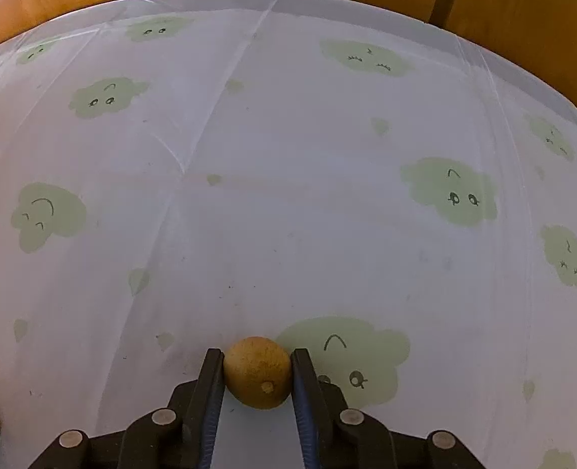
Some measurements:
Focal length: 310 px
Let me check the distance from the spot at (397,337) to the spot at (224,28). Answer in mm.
Looks like 246 mm.

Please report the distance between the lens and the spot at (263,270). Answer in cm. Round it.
Roughly 13 cm from the viewpoint.

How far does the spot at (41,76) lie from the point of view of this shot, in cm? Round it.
19 cm or so.

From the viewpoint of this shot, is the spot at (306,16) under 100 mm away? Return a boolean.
False

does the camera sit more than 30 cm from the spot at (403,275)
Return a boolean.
False

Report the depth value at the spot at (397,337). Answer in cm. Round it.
Depth: 12 cm.

